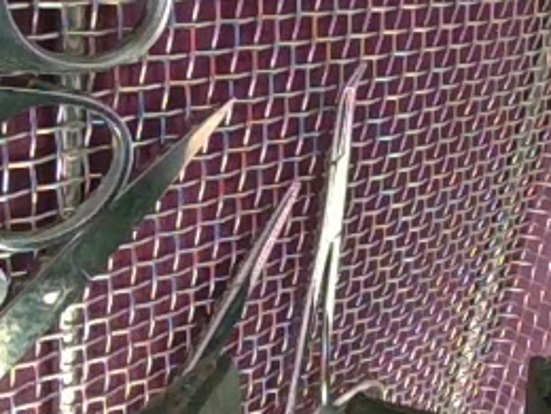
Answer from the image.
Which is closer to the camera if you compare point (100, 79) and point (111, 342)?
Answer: Point (100, 79)
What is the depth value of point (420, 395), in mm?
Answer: ~286 millimetres
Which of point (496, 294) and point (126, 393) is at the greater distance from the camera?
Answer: Point (496, 294)
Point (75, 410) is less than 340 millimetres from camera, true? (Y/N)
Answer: Y
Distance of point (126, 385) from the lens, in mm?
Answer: ~193 millimetres
